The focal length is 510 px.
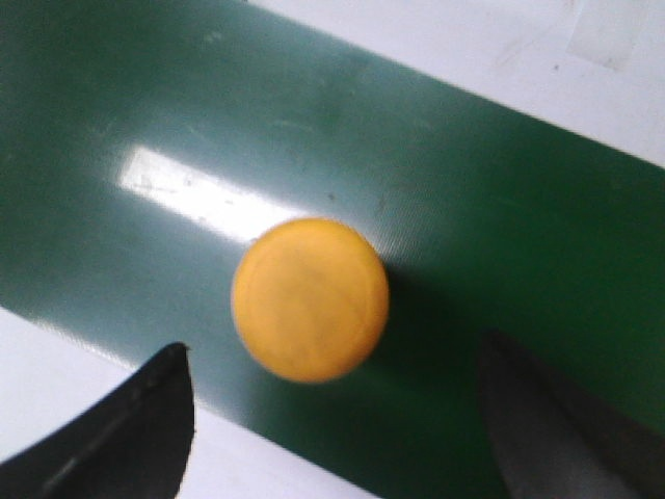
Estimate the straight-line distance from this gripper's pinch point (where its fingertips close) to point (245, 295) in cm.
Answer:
2.9

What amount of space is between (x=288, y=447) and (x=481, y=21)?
220mm

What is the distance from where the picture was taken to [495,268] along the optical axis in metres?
0.185

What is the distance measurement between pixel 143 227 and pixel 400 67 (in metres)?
0.115

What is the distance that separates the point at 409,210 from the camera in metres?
0.189

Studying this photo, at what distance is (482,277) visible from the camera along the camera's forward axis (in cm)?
18.5

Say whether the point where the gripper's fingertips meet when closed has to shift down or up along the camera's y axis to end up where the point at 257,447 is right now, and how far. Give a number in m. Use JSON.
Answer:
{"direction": "down", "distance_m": 0.074}

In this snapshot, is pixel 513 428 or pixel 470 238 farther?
pixel 470 238

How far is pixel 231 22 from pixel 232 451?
0.661 ft

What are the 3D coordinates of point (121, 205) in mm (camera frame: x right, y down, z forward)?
(-83, -13, 198)

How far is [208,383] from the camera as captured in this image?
0.190 m

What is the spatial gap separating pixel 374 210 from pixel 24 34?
0.522ft

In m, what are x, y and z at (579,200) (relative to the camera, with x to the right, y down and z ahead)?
(0.087, -0.014, 0.184)

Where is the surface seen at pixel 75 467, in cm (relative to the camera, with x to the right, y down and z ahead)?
(-3.5, 3.1, 7.0)

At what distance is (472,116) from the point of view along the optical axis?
0.621 ft

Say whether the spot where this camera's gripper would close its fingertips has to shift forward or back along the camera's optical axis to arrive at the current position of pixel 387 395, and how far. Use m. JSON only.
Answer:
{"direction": "forward", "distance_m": 0.067}

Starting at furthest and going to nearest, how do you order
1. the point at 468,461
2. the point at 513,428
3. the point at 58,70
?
1. the point at 58,70
2. the point at 468,461
3. the point at 513,428

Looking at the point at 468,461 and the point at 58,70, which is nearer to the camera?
the point at 468,461

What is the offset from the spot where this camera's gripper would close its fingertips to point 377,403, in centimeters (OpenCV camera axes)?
(1.4, 2.8, 6.7)

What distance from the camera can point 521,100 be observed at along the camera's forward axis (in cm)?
25.4

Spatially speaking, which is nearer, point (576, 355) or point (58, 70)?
point (576, 355)

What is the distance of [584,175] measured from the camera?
0.604 feet

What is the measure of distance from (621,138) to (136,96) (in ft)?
0.728

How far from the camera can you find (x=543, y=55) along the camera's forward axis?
25.6cm

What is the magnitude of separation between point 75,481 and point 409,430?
136 millimetres

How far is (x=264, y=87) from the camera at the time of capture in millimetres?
197

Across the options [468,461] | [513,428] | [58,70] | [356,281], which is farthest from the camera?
[58,70]
